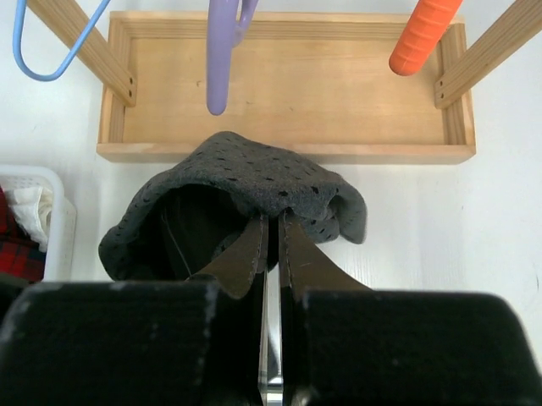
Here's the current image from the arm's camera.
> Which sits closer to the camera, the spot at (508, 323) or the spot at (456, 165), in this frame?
The spot at (508, 323)
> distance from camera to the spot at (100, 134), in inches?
20.9 inches
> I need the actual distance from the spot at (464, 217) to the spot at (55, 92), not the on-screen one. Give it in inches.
29.1 inches
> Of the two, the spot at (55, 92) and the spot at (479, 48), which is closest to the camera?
The spot at (479, 48)
